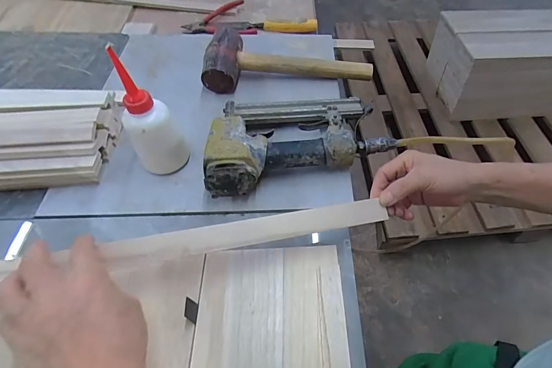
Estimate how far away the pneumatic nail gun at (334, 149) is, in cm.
47.9
